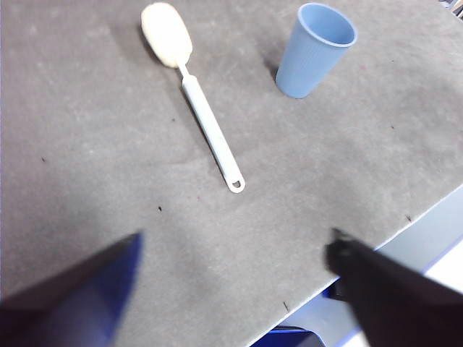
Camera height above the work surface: 32 cm
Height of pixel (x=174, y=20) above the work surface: 5 cm
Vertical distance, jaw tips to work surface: 20 cm
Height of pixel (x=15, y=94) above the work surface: 0 cm
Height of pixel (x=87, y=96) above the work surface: 0 cm
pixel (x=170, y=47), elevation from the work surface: 3 cm
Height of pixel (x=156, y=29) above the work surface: 4 cm
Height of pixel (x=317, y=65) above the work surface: 7 cm
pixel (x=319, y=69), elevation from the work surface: 6 cm
